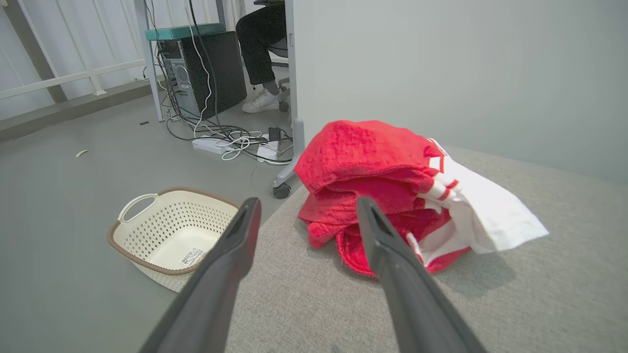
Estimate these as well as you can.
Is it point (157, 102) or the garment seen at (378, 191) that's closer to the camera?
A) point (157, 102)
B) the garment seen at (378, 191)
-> B) the garment seen at (378, 191)
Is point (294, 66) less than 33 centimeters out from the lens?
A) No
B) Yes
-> A) No
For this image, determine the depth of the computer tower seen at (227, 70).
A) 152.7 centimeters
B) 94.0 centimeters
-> A) 152.7 centimeters
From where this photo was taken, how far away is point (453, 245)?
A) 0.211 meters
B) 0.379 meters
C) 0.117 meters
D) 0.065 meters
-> A) 0.211 meters
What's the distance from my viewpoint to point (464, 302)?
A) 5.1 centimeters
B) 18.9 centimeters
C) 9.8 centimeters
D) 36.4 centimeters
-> B) 18.9 centimeters
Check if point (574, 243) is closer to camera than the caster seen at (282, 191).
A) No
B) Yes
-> B) Yes
